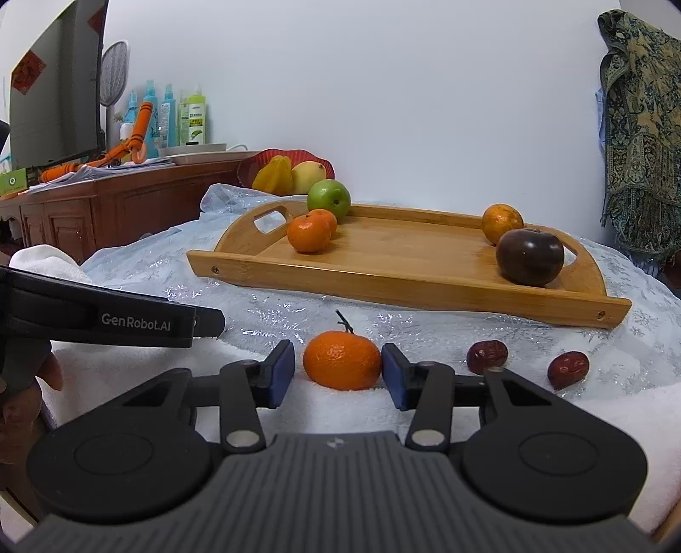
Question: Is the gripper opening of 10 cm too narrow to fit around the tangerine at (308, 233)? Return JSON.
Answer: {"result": false}

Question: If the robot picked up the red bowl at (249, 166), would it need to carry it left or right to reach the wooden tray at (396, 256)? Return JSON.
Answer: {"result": "right"}

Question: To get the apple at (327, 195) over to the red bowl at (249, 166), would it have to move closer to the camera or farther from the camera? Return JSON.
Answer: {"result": "farther"}

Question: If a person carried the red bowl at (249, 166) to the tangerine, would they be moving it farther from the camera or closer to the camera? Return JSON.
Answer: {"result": "closer"}

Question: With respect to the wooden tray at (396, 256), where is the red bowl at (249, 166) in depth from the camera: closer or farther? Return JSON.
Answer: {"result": "farther"}

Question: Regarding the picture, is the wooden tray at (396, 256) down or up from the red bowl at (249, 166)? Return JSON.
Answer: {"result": "down"}

